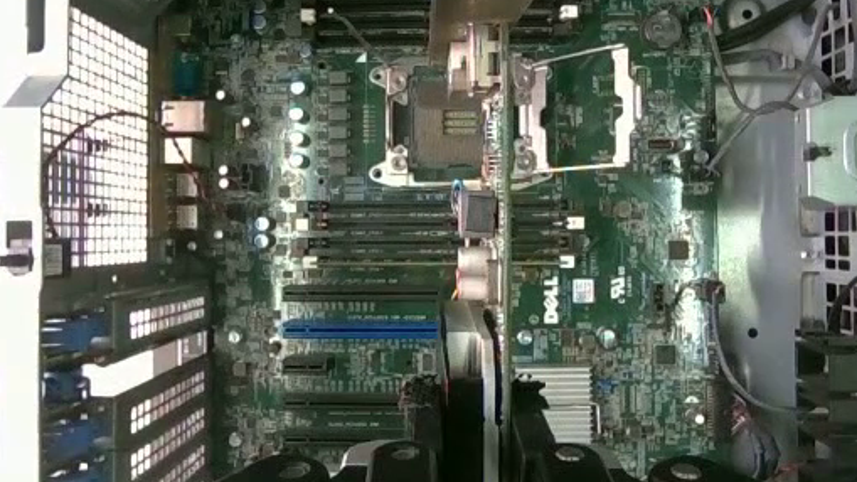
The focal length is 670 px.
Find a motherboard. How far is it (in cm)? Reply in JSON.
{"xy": [349, 169], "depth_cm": 37.7}
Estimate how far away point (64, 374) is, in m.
0.265
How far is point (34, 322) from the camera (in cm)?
23.1
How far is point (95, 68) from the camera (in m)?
0.295
